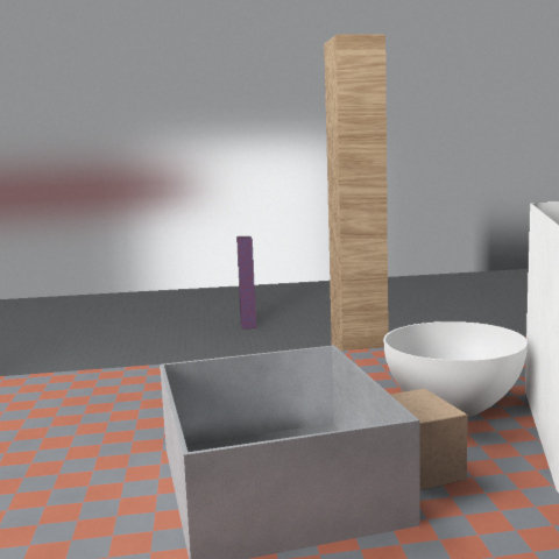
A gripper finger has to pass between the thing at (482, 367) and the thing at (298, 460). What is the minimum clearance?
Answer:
about 6.6 cm
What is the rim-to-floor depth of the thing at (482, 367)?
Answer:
about 8.2 cm
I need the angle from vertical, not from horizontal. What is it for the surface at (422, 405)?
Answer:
about 90 degrees
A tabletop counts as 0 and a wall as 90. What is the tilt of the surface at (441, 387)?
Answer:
about 68 degrees
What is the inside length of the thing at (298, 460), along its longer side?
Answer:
about 23.2 cm
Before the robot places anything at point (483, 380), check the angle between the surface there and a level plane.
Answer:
about 75 degrees
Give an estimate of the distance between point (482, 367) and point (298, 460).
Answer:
about 29.2 cm
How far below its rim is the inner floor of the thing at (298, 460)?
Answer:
about 9.2 cm
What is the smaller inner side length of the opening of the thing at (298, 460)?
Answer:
about 18.6 cm
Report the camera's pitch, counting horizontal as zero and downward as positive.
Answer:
about 11 degrees
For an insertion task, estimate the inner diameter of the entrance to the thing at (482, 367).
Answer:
about 16.6 cm
